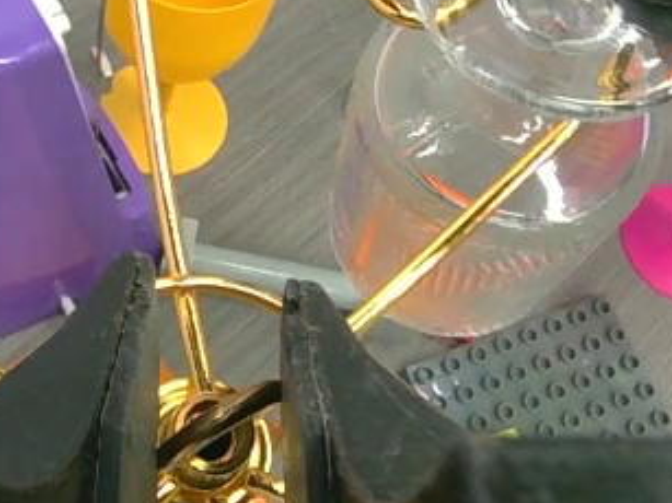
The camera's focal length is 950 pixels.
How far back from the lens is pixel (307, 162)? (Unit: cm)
54.1 centimeters.
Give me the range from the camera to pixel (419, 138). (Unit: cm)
18.8 centimeters.
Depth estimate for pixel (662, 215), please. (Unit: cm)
57.6 centimeters.
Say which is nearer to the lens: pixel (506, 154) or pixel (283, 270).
Pixel (506, 154).
